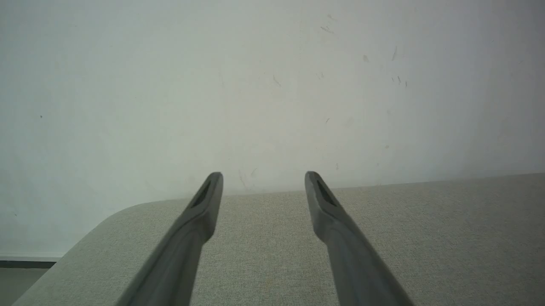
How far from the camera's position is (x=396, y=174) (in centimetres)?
57.8

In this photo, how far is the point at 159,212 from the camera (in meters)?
0.431

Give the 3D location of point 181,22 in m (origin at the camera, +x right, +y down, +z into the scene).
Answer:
(-0.194, -0.268, 0.443)

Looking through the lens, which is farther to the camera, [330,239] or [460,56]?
[460,56]

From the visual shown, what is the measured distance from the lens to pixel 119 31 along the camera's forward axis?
45.6cm

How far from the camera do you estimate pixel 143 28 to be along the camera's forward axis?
1.479 feet

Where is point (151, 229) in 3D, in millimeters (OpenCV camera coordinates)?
(-217, 150, 375)

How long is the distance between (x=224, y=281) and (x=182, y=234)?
22.6cm

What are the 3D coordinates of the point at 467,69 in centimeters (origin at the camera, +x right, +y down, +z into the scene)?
(44.6, -17.7, 45.9)

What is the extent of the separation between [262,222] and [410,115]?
1.440 ft

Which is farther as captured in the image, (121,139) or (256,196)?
(121,139)

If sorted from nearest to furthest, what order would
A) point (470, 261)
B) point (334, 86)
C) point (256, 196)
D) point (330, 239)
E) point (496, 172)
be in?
point (330, 239), point (470, 261), point (256, 196), point (334, 86), point (496, 172)

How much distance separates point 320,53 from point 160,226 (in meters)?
0.475

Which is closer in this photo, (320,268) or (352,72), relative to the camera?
(320,268)

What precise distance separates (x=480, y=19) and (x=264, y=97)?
0.493 m

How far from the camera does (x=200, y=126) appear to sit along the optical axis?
540 millimetres

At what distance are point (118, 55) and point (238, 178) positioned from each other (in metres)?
0.420

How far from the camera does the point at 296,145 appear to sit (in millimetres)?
552

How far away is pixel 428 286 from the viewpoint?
21.1 centimetres

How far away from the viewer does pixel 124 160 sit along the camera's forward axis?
1.937ft

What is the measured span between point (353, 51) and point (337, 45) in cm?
3.9

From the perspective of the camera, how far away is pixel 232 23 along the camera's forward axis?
440mm

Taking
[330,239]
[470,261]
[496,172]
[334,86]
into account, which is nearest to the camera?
[330,239]
